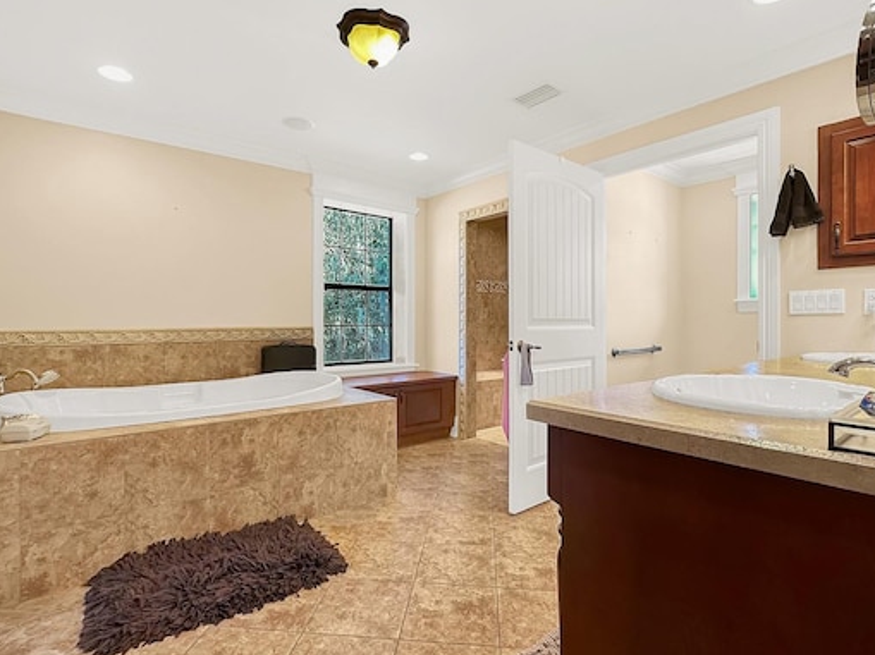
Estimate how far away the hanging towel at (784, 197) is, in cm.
219.5
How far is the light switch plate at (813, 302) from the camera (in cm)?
213.5
